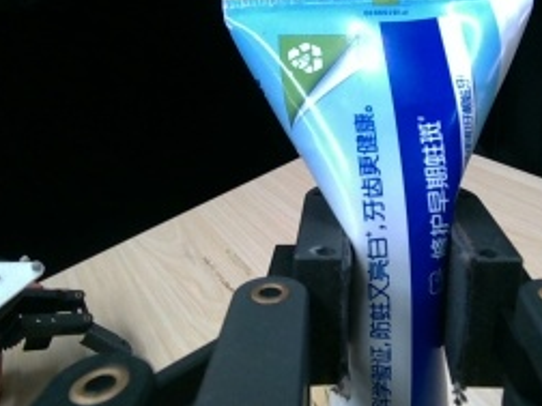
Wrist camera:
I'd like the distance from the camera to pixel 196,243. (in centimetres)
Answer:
53.6 cm.
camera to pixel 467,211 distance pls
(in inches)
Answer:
3.3 in.
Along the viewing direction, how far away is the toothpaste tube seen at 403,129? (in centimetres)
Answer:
7.8 cm.
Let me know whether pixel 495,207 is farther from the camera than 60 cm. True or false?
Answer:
False.
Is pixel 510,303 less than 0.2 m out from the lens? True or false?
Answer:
True.
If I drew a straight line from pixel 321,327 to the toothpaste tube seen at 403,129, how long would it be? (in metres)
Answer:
0.036 m.
